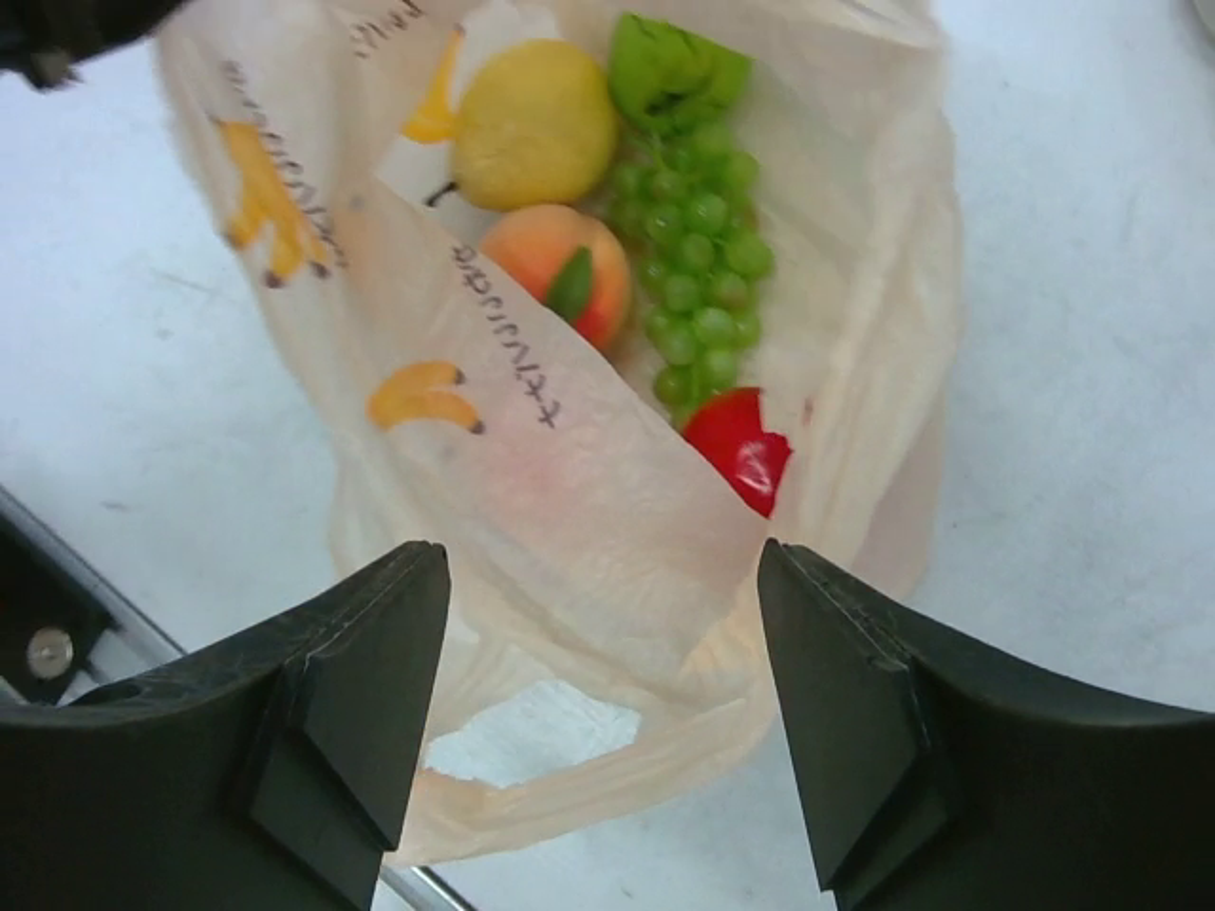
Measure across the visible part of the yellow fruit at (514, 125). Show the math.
Real span ≈ 7.8 cm
Opposite edges: (456, 125), (617, 125)
Span in the image = 617 - 456 = 161 px
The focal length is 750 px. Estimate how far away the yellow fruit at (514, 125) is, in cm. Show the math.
Distance from the camera = focal length * real span / span in the image = 750 * 7.8 / 161 = 36.3 cm
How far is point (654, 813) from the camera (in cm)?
35.6
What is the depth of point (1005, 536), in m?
0.336
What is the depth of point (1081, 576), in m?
0.328
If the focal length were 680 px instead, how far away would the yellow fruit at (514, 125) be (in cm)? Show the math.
Distance from the camera = focal length * real span / span in the image = 680 * 7.8 / 161 = 32.9 cm
